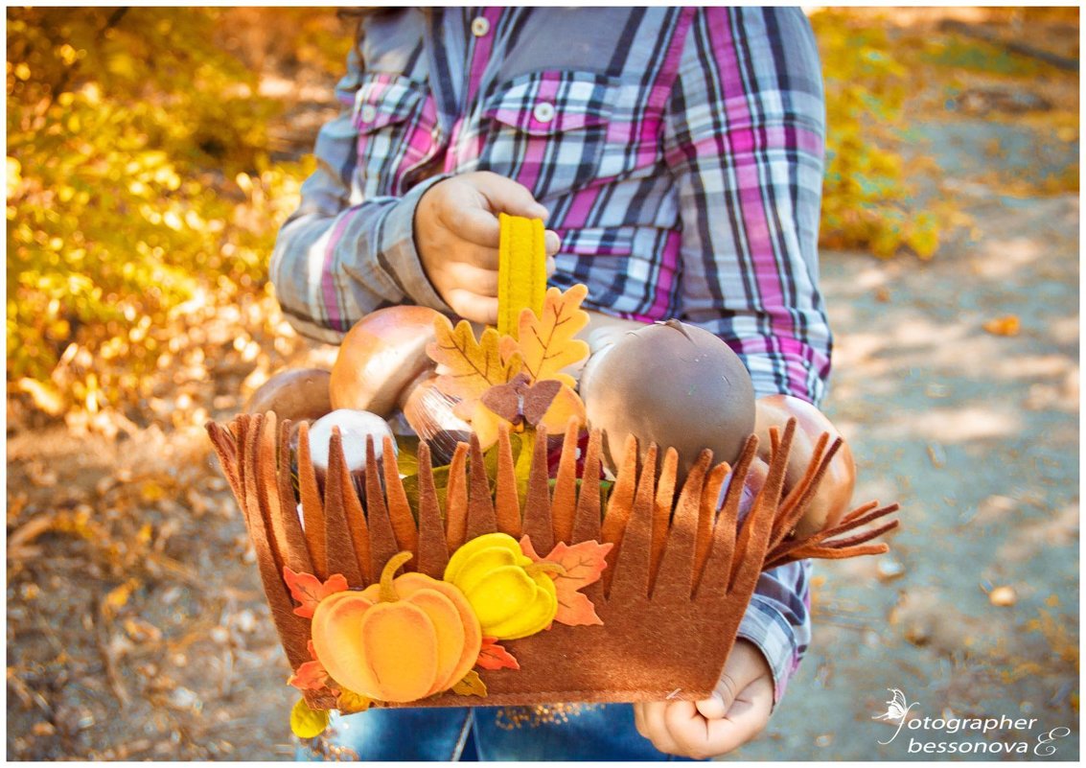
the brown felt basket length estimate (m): 0.34
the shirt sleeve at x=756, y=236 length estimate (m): 0.46
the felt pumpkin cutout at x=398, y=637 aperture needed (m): 0.09
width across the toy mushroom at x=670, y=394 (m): 0.09
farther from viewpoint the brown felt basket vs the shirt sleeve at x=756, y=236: shirt sleeve
